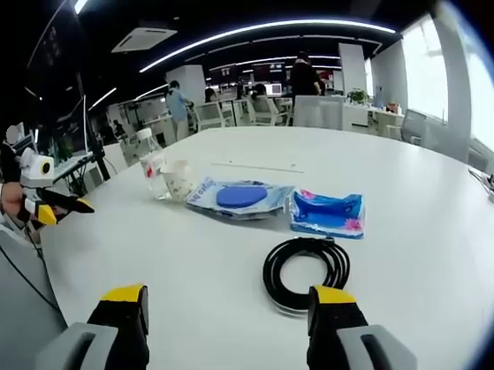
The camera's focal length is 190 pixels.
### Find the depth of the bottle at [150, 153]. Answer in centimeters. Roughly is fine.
The camera is 39cm from the bottle at [150, 153].

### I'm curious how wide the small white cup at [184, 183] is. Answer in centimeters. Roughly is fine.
Approximately 6cm.

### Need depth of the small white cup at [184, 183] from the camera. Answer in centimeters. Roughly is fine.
I'd estimate 39cm.

